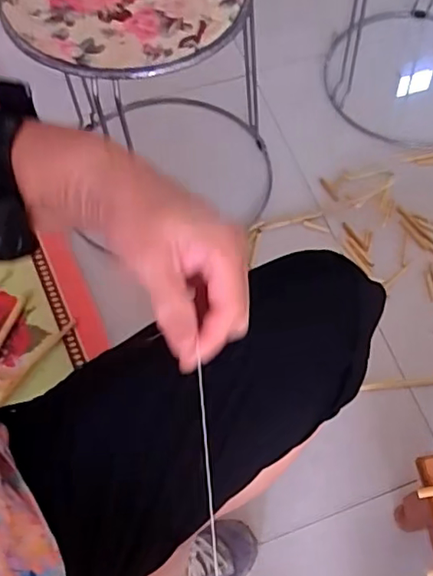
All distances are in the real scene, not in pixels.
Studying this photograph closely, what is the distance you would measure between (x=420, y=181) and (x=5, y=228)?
864 millimetres

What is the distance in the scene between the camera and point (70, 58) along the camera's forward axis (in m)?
0.68

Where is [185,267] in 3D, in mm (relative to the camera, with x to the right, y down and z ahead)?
(-15, -9, 318)

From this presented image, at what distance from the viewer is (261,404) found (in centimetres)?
43.7

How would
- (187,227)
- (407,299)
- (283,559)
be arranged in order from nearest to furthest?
(187,227)
(283,559)
(407,299)

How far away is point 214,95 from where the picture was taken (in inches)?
45.43

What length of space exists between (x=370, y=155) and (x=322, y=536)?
0.69m

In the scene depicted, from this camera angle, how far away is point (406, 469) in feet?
2.41

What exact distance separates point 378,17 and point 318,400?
1.05 metres

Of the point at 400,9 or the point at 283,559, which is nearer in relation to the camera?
the point at 283,559

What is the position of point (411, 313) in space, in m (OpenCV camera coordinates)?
(0.306, 0.041, 0.825)

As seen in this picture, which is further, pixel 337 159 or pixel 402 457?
pixel 337 159

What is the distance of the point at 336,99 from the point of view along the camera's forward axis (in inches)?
42.35

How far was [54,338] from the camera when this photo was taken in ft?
2.77

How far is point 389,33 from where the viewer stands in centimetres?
127.9

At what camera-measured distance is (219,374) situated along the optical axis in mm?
440

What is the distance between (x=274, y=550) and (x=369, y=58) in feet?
3.79

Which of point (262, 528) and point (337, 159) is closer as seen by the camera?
point (262, 528)

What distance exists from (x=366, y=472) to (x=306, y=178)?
0.55 metres

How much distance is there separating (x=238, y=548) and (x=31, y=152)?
51.2 centimetres

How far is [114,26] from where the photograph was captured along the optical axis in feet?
2.27

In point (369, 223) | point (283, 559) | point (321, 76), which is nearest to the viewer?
point (283, 559)

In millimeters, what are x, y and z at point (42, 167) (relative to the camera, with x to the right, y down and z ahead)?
(-95, -64, 344)
